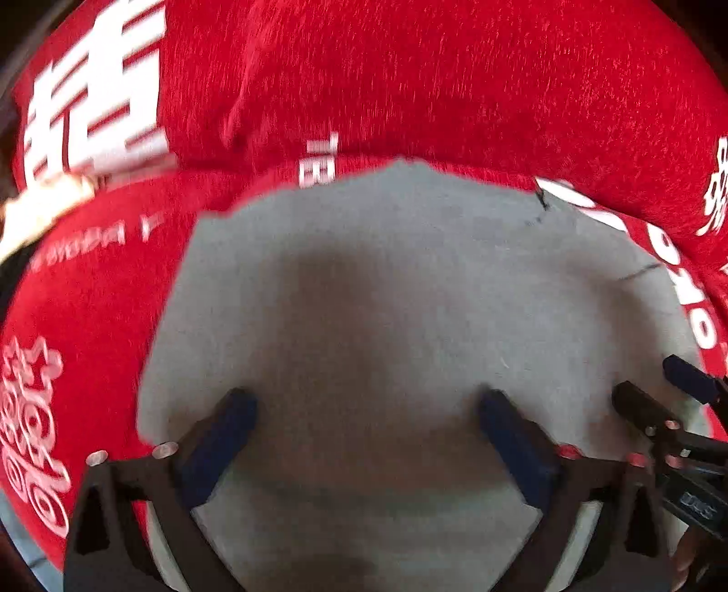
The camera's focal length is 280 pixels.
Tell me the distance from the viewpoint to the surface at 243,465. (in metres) ~0.105 m
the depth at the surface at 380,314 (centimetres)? ~13.9 cm
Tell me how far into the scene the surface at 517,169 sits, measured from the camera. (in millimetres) ~202 mm
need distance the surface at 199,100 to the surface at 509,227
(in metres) ~0.275 m
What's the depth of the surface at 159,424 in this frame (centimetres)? ~10.6 cm
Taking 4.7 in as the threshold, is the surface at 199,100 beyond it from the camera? yes
